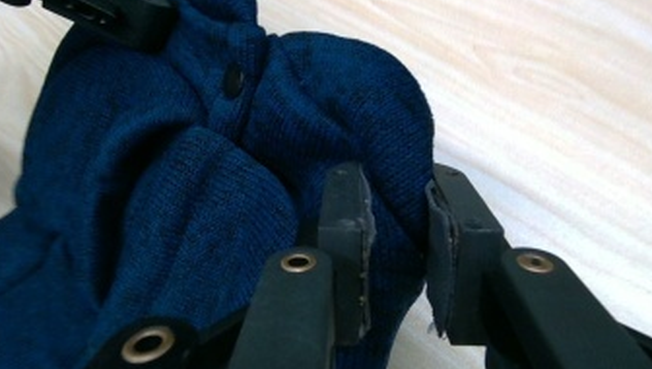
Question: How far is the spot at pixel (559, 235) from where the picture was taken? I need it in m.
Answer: 0.174 m

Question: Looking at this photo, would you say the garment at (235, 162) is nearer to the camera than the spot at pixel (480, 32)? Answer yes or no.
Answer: Yes

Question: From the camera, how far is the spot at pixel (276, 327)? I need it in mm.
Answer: 56 mm

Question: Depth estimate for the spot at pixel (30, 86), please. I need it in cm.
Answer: 27.0 cm

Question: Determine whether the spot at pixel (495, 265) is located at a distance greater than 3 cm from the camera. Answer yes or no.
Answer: Yes

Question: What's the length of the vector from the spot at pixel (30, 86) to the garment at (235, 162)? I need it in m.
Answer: 0.238 m

